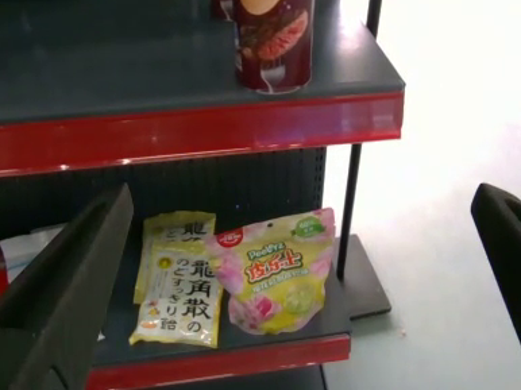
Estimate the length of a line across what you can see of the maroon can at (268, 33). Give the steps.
Actual size ≈ 5.9 cm
Edge pixels: (236, 33), (312, 33)
Apparent size = 312 − 236 = 76 px
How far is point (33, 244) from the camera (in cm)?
73.3
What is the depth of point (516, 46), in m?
2.218
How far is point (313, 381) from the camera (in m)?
1.031
